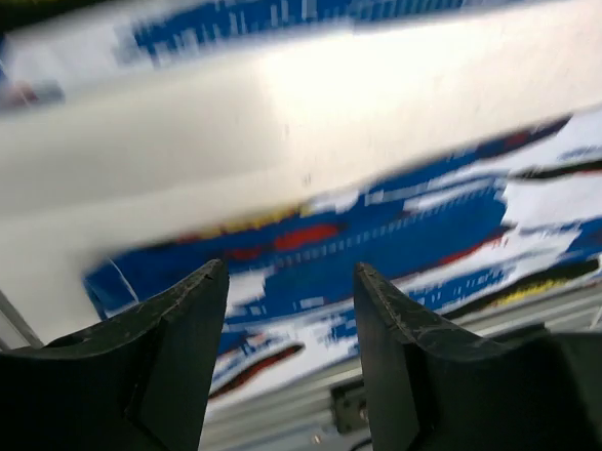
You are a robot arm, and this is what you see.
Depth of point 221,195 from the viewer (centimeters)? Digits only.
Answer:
19.3
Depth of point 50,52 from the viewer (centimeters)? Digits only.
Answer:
14.2
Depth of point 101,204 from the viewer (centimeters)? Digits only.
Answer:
18.0
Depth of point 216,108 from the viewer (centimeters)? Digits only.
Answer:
16.8
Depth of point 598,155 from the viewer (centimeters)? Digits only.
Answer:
24.2
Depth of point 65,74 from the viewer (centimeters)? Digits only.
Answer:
14.7
